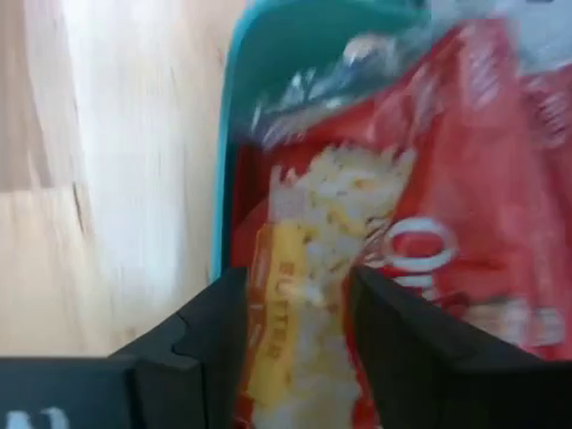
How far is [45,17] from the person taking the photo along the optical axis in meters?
0.162

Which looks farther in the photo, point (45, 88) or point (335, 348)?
point (45, 88)

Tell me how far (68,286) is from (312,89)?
11.4 cm

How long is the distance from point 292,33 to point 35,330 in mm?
137

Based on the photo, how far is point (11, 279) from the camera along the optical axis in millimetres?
135

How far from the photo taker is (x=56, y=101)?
15.6 cm

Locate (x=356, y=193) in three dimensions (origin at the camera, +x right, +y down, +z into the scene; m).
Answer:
(0.020, -0.006, 0.112)

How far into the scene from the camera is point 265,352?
105mm

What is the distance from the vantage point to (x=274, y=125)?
0.404 feet

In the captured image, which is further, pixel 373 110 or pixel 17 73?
pixel 17 73

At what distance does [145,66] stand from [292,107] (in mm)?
90

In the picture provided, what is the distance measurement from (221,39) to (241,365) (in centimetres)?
16.0

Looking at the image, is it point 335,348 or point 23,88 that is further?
point 23,88

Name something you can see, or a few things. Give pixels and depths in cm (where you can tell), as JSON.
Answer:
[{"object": "red bag", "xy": [451, 215], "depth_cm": 10.6}, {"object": "basket", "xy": [232, 132]}]

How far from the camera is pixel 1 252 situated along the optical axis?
13.6 cm

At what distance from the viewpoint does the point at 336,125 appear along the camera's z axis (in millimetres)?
117

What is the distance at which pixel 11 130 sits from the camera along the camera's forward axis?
0.147 m

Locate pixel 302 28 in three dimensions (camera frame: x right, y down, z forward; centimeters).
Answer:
(0.5, -5.9, 12.4)
